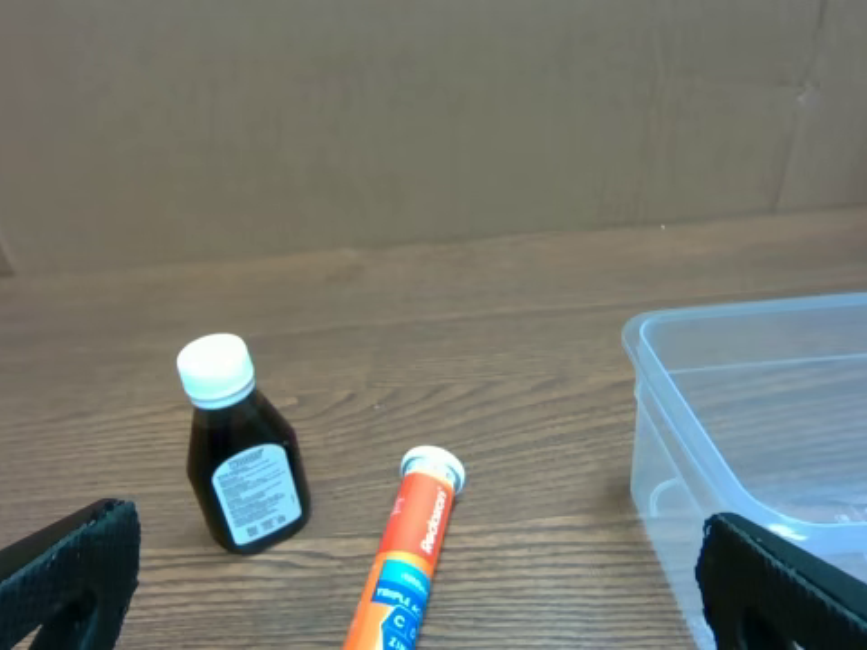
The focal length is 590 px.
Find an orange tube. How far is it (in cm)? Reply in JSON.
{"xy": [398, 589], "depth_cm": 24.0}
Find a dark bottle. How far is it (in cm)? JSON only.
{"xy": [244, 461], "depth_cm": 26.7}
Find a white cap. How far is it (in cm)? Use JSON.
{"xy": [217, 371], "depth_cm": 25.1}
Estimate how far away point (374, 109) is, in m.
0.543
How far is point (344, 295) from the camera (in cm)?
52.9
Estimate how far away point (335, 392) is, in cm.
40.4
